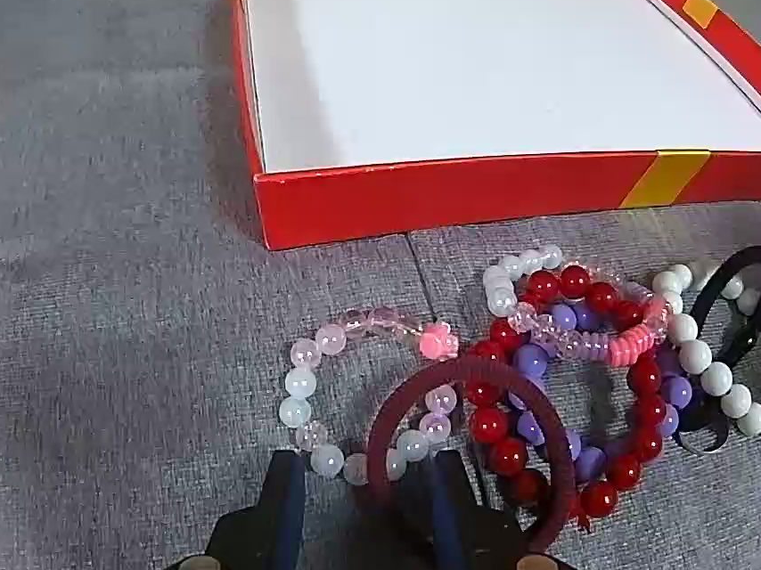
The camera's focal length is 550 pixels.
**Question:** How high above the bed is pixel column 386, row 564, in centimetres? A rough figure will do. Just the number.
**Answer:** 0

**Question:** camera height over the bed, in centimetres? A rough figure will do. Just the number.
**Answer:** 13

